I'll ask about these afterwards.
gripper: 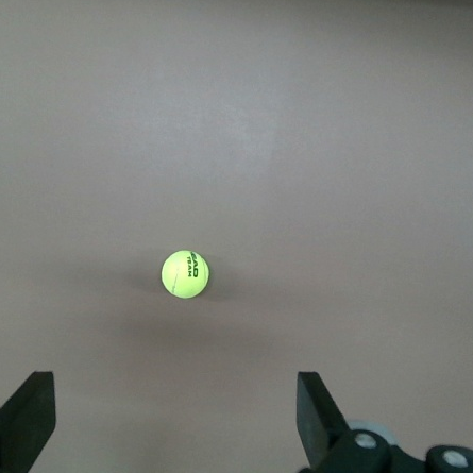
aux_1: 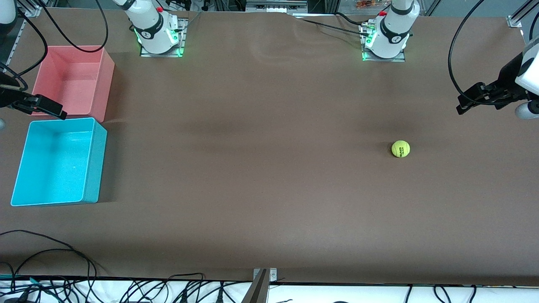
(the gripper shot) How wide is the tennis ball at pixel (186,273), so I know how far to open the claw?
67 mm
